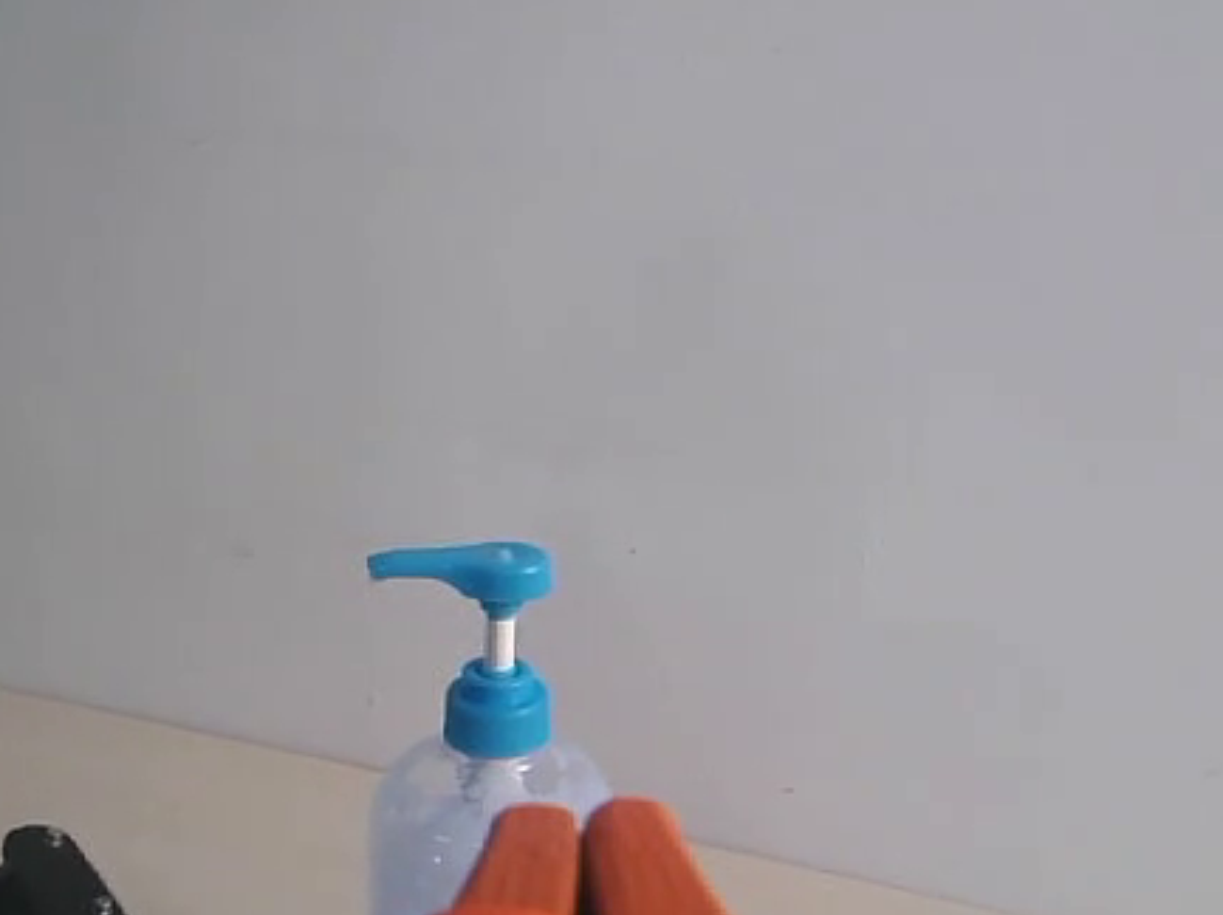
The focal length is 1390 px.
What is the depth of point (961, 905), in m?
0.73
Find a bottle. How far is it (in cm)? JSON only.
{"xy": [495, 758], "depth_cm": 46.1}
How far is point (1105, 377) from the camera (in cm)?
61.2
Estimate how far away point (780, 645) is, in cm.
71.4
